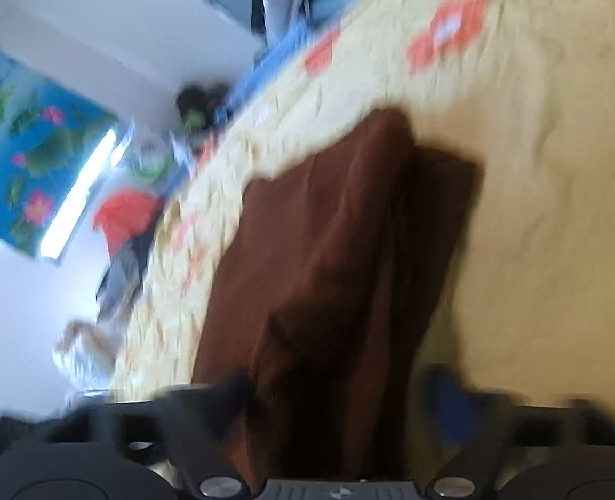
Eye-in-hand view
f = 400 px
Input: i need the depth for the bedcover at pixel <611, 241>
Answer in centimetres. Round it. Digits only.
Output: 11
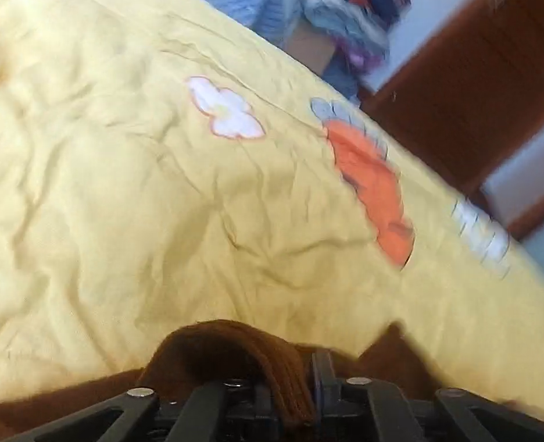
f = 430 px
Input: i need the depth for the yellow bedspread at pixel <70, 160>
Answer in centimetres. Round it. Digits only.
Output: 20
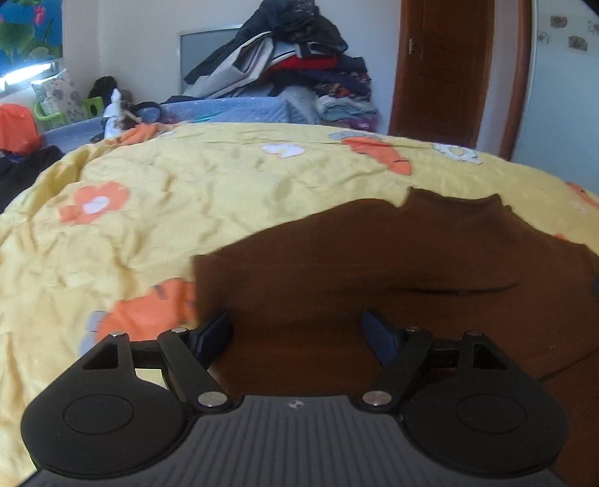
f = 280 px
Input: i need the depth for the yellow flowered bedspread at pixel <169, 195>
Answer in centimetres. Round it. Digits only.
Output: 28
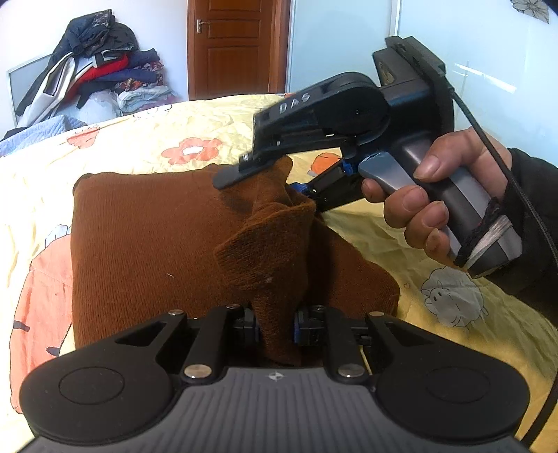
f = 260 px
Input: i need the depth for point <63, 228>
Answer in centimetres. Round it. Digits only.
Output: 23
